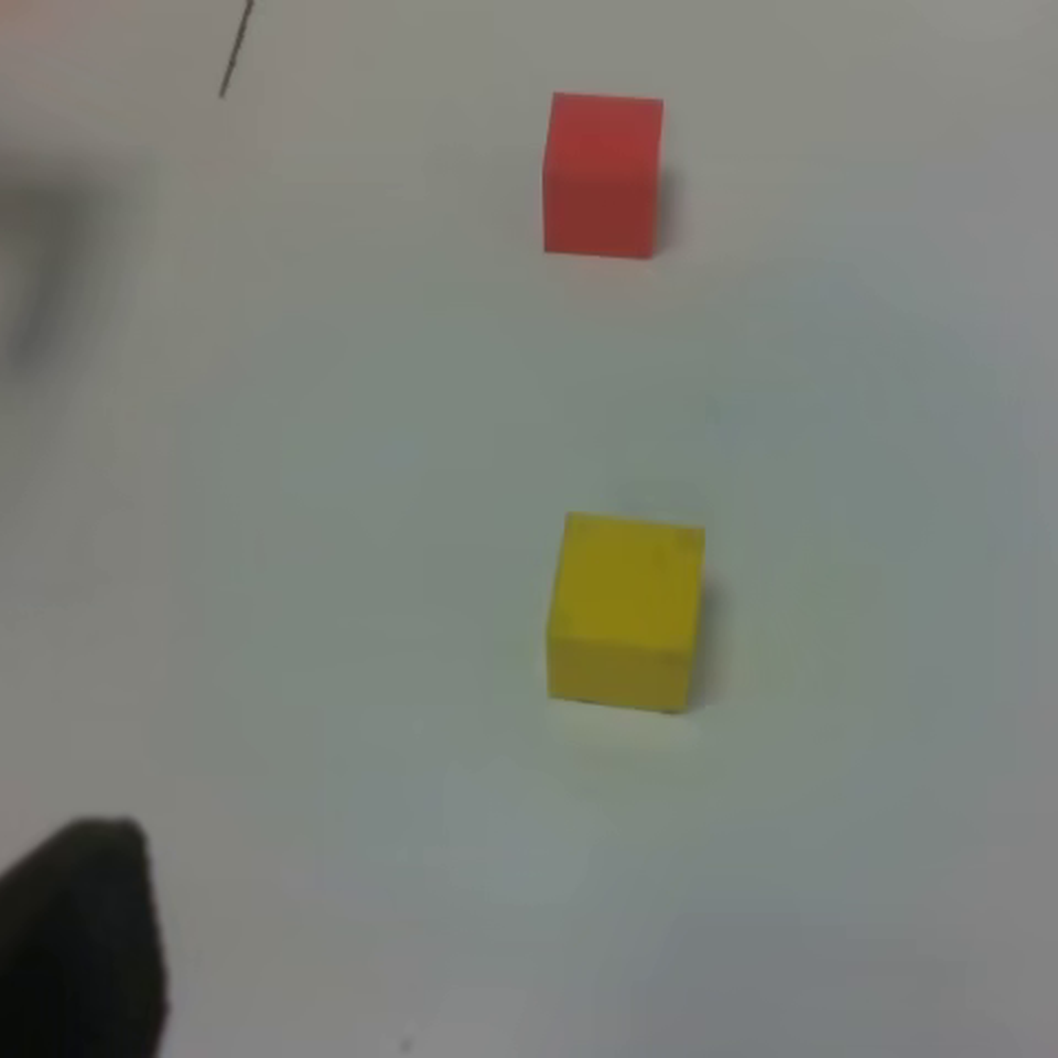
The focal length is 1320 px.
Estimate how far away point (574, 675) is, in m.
0.375
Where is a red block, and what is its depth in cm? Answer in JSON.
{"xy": [605, 137], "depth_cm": 47.4}
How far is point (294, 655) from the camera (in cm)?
39.7
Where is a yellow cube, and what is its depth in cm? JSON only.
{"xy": [624, 611], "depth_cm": 36.1}
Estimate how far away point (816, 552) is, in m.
0.415
